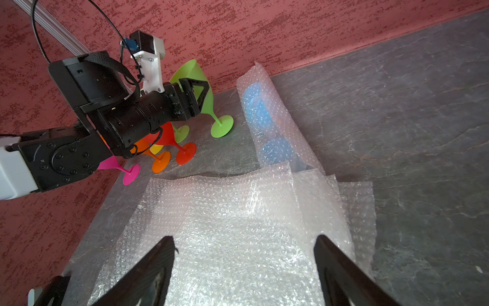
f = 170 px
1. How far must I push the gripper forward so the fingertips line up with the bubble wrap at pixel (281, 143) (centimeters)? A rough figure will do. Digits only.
20
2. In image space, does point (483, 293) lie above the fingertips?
no
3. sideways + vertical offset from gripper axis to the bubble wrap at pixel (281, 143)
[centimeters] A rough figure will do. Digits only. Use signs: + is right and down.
[6, 3]
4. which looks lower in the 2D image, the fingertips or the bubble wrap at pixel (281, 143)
the fingertips
